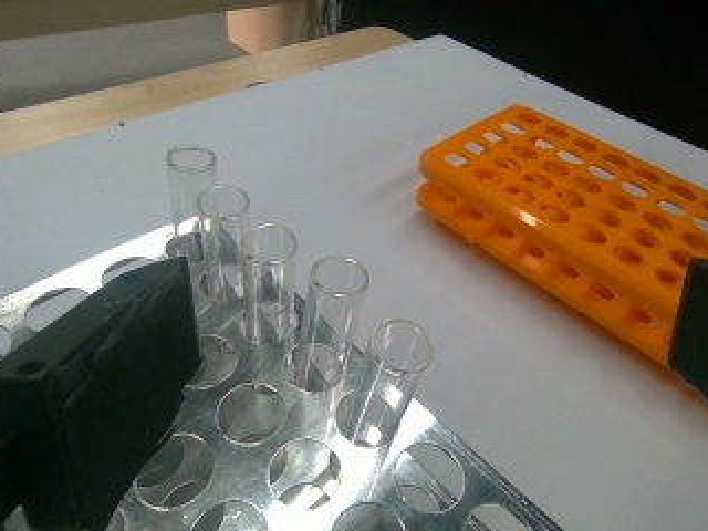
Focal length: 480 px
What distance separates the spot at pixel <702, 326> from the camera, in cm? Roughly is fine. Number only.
8
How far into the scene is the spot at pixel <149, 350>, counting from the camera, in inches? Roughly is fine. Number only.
3
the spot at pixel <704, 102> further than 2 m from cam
No
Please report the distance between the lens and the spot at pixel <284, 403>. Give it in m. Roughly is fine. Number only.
0.14
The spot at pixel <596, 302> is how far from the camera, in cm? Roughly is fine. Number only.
25
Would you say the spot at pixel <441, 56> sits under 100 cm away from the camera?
Yes
